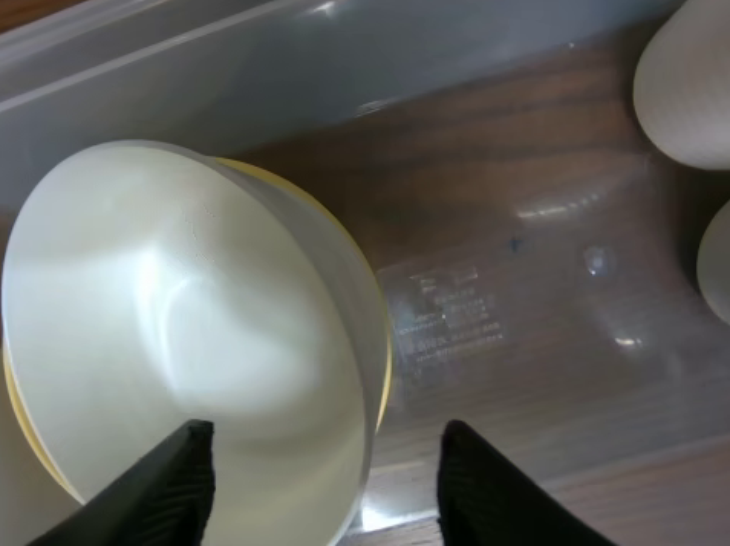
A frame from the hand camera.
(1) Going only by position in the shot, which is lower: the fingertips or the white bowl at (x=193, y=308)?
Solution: the fingertips
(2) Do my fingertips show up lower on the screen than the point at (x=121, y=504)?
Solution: no
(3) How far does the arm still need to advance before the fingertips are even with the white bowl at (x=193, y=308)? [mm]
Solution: 83
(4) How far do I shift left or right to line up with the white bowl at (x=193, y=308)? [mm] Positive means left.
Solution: 44
